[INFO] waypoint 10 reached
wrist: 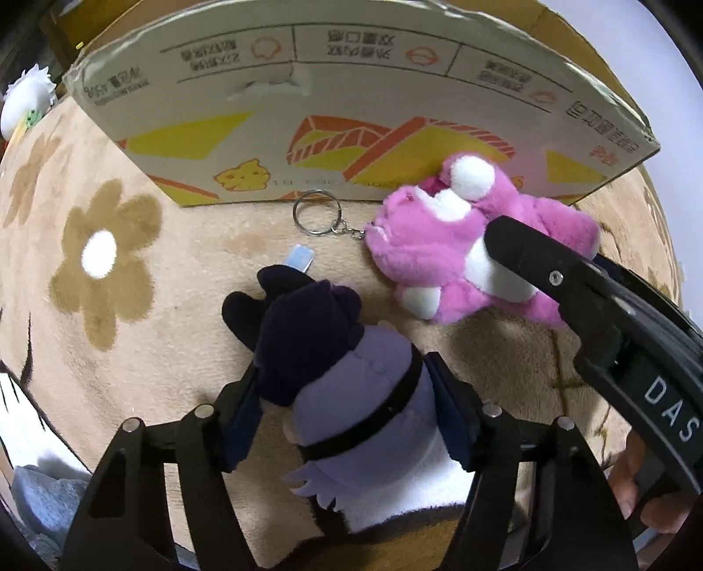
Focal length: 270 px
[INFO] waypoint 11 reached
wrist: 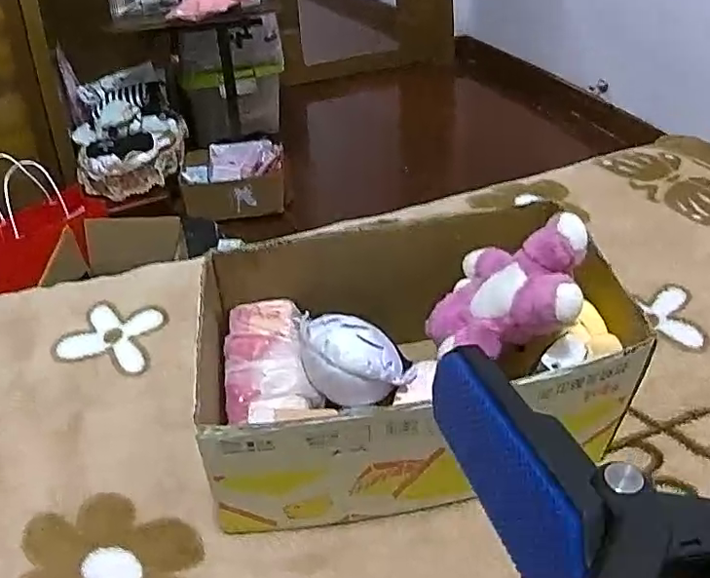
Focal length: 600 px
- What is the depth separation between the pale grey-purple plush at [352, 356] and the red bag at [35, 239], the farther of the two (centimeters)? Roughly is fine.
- about 50 centimeters
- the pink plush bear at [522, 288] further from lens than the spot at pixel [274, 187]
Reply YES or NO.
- NO
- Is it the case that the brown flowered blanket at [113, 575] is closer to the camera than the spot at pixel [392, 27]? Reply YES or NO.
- YES
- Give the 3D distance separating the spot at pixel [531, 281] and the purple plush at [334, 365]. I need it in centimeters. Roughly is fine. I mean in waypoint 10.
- about 8 centimeters
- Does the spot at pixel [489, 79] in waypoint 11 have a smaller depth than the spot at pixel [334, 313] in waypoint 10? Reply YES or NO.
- NO
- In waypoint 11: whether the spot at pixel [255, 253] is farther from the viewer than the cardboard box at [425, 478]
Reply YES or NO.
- YES
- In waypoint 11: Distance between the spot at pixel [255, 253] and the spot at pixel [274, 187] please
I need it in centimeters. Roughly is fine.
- about 100 centimeters
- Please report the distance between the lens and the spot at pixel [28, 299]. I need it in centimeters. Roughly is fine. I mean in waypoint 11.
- about 49 centimeters
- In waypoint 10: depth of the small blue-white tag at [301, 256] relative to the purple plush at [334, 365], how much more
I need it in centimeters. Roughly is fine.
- about 4 centimeters
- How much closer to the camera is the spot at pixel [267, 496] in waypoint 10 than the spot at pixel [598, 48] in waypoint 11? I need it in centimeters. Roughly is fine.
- 152 centimeters
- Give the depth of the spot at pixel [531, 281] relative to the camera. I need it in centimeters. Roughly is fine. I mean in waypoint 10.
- about 8 centimeters
